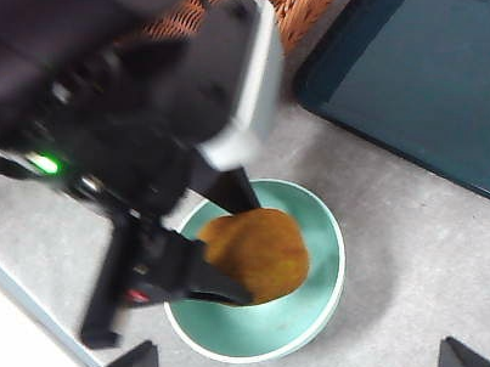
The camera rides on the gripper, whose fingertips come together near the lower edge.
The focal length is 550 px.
In order to align with the plate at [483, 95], should the arm translate left or right?
From what I can see, right.
The plate — how far ahead of the fingertips along the approach axis (cm)?
The plate is 30.2 centimetres ahead.
